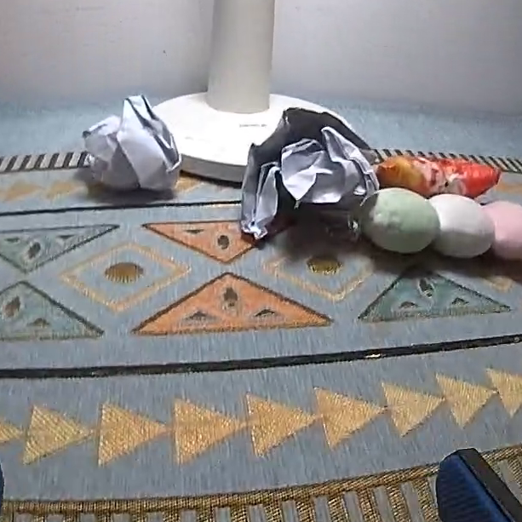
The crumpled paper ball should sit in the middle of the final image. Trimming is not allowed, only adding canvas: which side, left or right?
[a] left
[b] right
[a]
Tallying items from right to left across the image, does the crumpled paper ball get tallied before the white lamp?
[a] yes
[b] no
[b]
